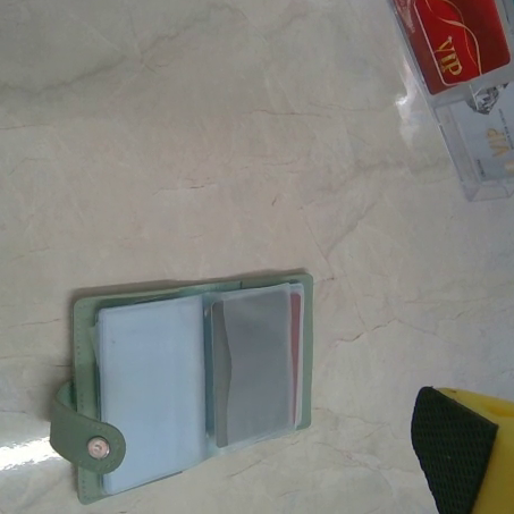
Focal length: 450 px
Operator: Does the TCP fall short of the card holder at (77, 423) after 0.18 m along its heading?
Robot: No
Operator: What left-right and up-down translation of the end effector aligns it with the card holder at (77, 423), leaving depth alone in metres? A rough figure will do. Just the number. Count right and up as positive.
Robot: [-0.05, -0.08]
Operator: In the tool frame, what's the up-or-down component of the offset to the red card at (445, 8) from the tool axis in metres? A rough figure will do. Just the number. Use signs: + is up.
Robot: 0.08
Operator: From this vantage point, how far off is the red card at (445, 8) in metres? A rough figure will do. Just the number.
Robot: 0.31
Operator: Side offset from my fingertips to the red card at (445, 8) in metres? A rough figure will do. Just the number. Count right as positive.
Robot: 0.18
